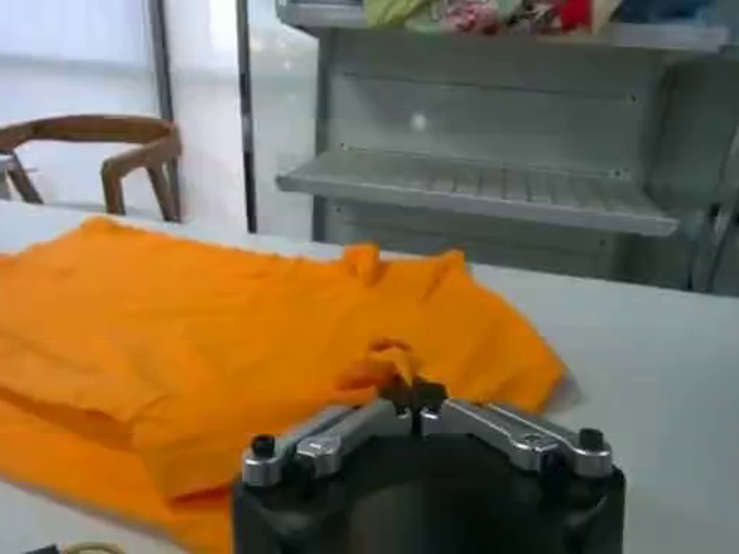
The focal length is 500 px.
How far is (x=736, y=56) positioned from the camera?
87.0 cm

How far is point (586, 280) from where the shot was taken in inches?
21.15

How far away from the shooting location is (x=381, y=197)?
116.0 cm

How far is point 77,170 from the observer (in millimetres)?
2077

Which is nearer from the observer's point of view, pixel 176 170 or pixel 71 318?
pixel 71 318

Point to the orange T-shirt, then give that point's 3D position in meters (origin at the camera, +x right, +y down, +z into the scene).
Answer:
(169,339), at (-0.155, 0.049, 0.394)

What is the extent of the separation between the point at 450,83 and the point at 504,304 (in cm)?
108.8

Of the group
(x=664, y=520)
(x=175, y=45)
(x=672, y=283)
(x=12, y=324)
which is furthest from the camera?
(x=175, y=45)

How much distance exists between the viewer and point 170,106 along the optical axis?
74.70 inches

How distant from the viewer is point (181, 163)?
198.3 centimetres

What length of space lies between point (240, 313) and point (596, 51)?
48.38 inches

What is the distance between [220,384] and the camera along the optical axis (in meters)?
0.34

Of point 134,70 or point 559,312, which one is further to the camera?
point 134,70

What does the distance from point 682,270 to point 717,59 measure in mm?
421

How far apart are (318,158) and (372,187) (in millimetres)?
309

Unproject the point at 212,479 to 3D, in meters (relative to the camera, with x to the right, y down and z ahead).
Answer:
(-0.079, 0.103, 0.255)

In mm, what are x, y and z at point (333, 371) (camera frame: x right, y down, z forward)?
(-26, 68, 364)

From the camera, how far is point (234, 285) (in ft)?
1.61
